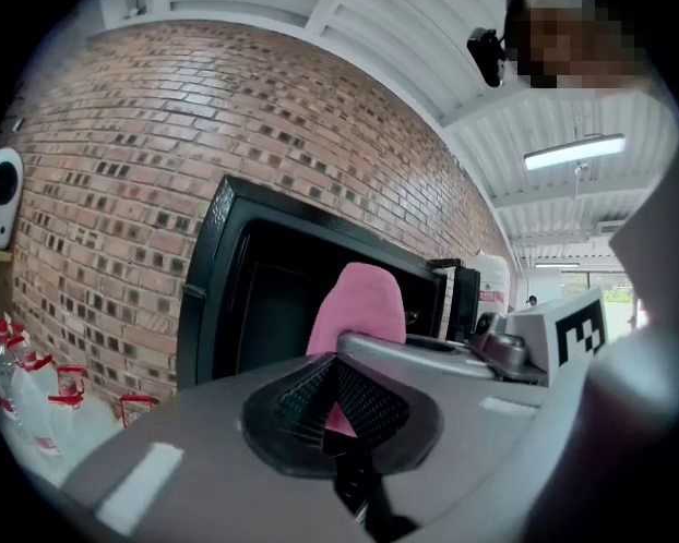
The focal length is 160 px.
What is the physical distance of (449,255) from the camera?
3.333 feet

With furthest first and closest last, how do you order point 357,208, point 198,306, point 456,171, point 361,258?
point 456,171 → point 357,208 → point 361,258 → point 198,306

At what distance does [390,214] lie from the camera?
73.3 cm

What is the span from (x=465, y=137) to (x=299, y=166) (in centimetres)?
206.3

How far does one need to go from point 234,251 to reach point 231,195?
5.2 centimetres

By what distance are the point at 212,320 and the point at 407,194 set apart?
0.956 meters

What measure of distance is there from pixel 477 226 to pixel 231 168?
2021mm

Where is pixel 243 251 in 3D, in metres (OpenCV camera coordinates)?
(-0.106, -0.023, 0.168)

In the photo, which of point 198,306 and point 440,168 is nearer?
point 198,306

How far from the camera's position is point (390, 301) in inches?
5.40

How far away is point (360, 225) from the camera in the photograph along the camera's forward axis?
25.58 inches

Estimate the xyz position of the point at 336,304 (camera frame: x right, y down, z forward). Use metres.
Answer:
(-0.002, 0.028, 0.135)

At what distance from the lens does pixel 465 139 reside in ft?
4.180

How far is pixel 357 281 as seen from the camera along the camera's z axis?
0.141 metres

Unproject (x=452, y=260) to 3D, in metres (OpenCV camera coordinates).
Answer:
(0.201, -0.020, 0.259)

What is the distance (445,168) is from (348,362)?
1586 millimetres

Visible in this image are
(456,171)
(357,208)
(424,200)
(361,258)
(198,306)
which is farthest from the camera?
(456,171)

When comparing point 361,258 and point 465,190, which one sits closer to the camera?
point 361,258

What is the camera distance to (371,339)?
12.2 centimetres

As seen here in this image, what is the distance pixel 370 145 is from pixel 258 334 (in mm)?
925

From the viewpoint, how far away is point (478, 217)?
142.4cm

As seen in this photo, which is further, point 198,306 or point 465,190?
point 465,190

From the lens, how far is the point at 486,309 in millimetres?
652
